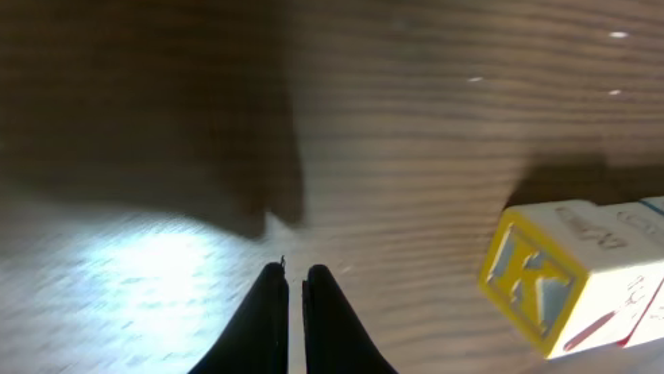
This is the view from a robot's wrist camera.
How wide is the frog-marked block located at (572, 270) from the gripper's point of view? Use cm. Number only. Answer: 4.6
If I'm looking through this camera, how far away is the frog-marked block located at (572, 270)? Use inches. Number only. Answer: 4.4
